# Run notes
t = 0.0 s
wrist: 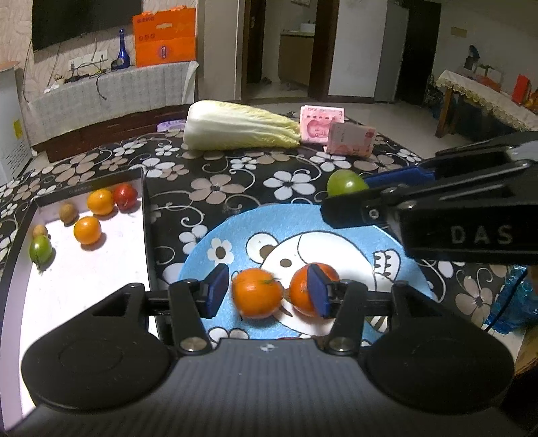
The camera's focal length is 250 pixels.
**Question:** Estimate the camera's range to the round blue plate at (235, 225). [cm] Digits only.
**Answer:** 23.3

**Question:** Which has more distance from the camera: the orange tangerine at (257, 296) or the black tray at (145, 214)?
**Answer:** black tray

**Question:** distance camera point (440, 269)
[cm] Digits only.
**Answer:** 23.6

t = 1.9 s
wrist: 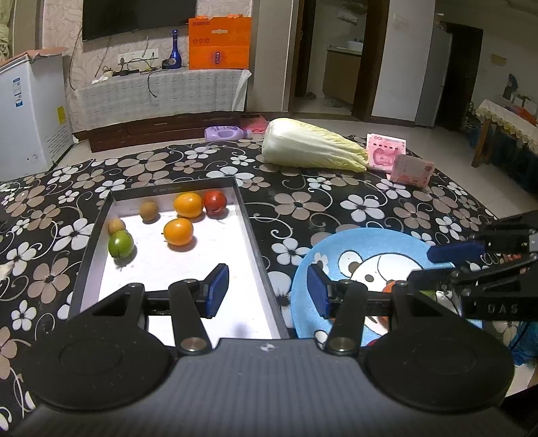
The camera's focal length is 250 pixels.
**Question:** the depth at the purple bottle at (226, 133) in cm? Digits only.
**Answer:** 161.8

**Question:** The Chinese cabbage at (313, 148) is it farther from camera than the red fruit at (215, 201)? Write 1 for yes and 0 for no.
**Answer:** 1

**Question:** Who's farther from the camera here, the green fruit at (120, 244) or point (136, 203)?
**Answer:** point (136, 203)

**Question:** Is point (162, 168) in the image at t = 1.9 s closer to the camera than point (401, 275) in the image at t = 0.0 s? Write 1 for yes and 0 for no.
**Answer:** 0

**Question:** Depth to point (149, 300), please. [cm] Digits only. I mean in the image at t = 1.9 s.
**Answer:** 8.5

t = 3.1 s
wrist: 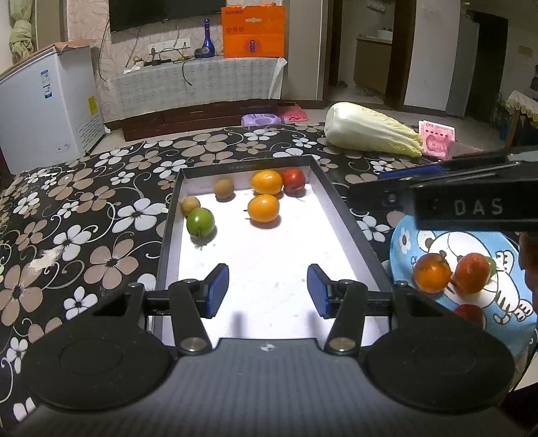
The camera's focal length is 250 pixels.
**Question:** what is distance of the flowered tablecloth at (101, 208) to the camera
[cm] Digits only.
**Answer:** 30.5

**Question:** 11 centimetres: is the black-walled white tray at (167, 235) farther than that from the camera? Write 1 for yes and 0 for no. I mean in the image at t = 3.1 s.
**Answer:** 1

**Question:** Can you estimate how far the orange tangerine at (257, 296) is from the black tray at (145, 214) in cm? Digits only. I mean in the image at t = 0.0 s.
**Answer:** 14.1

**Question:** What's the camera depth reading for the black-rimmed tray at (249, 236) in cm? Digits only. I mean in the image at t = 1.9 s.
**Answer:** 25.1

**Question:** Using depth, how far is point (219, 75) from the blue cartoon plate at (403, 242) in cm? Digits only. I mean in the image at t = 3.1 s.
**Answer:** 161.4

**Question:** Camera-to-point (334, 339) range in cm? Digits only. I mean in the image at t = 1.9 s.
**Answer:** 6.0

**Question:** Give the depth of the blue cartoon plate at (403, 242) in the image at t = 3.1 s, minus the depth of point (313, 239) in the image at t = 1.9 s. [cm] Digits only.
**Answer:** -7.3

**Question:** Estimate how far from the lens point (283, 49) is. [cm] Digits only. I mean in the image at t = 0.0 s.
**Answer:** 301.6

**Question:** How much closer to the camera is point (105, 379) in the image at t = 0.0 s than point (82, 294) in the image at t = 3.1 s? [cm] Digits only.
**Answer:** 15.9

